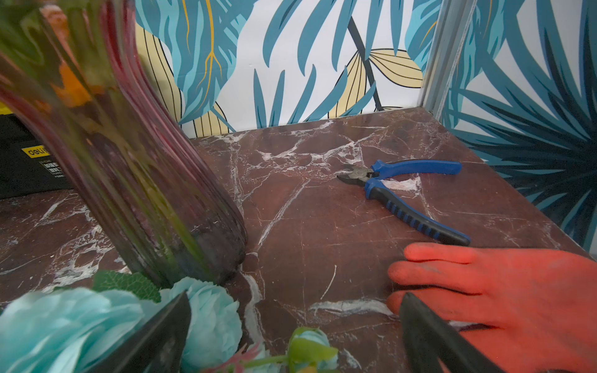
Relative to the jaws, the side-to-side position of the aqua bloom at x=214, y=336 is 0.052 m to the left.
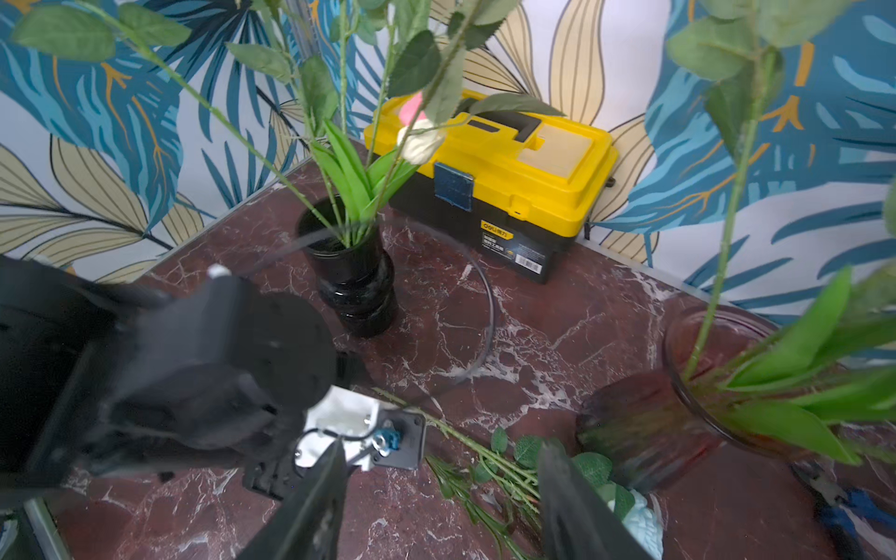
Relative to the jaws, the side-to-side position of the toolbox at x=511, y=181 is 0.089 m to the right.
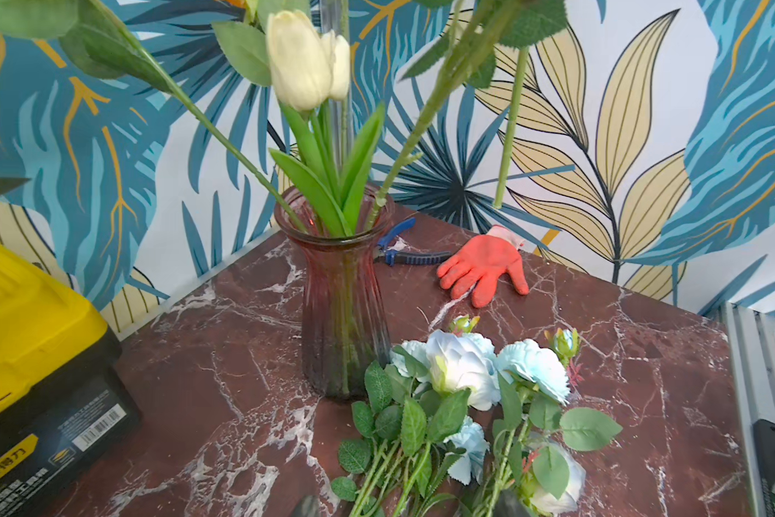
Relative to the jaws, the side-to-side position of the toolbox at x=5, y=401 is 0.283 m to the left.
